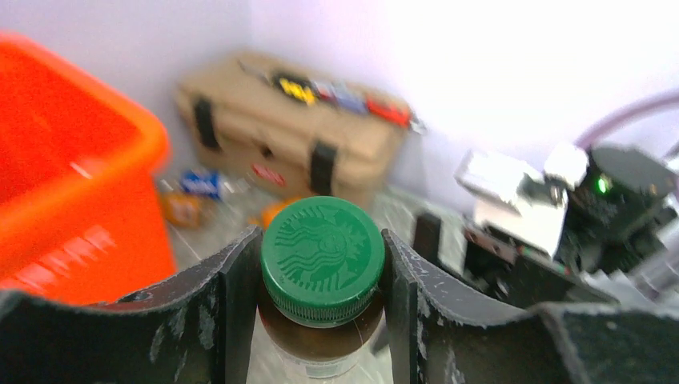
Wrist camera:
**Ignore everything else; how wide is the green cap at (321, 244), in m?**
0.040

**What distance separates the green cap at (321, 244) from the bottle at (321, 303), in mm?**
21

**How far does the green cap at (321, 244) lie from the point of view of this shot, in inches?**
4.7

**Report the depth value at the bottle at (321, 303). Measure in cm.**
10.6

